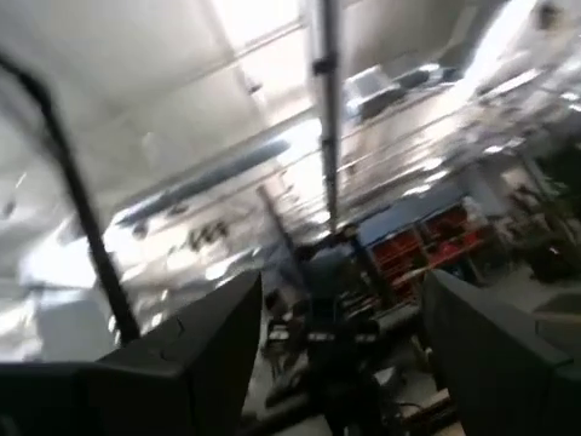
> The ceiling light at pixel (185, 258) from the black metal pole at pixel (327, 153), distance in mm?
2397 mm.
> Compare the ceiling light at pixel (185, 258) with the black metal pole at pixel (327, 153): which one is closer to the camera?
The black metal pole.
